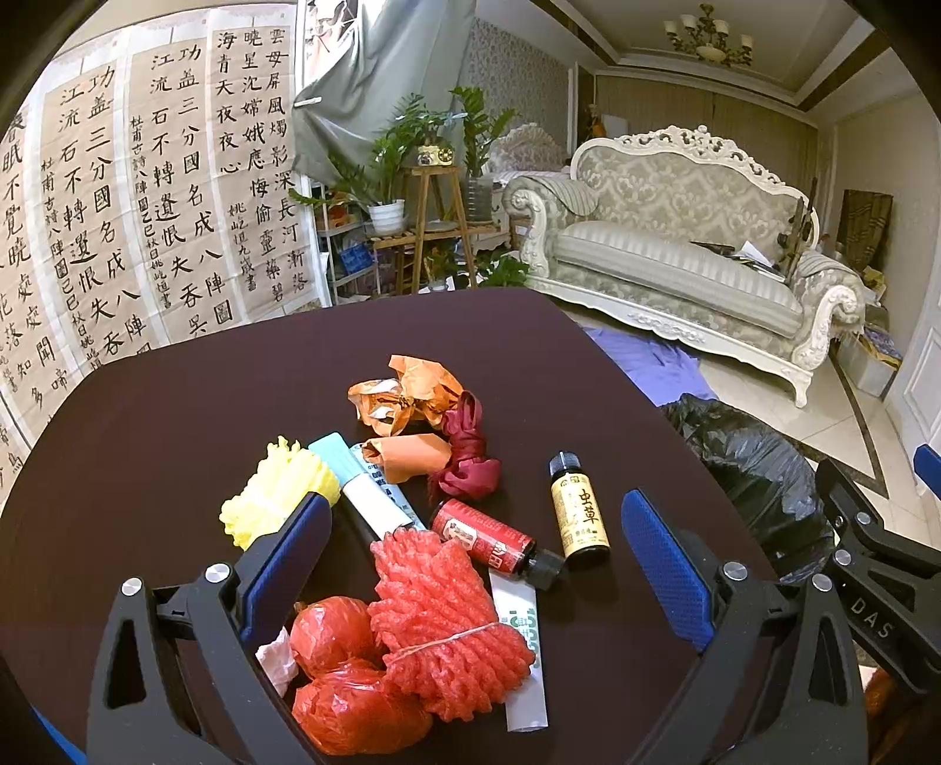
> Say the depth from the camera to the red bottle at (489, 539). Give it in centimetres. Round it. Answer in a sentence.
Seen from the camera, the red bottle at (489, 539) lies at a depth of 17 centimetres.
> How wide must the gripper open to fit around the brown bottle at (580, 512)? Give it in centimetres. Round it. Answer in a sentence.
The brown bottle at (580, 512) measures 2 centimetres across.
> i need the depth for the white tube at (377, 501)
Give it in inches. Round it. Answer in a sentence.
In camera coordinates, the white tube at (377, 501) has a depth of 7 inches.
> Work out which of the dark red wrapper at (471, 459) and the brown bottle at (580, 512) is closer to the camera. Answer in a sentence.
In this photo, of the dark red wrapper at (471, 459) and the brown bottle at (580, 512), the one closer to the camera is the brown bottle.
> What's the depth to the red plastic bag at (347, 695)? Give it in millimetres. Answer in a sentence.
The range from the camera to the red plastic bag at (347, 695) is 91 millimetres.
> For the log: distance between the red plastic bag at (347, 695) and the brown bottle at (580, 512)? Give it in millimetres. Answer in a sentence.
Going straight from the red plastic bag at (347, 695) to the brown bottle at (580, 512) covers 141 millimetres.
